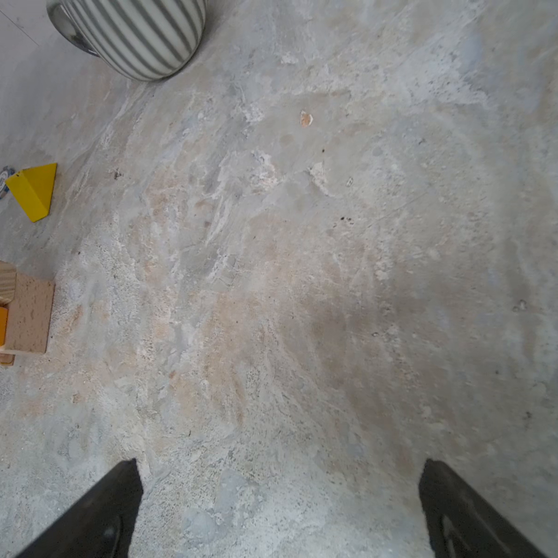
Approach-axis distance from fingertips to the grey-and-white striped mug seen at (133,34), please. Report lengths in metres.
0.214
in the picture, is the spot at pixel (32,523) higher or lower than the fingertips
Lower.
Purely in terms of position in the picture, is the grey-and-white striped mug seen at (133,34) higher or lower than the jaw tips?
Higher.
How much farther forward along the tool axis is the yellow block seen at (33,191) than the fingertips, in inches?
10.0
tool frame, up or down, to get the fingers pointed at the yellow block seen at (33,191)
up
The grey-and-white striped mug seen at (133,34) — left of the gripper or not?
Yep.
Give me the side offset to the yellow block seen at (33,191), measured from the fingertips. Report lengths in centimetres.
left: 23.1
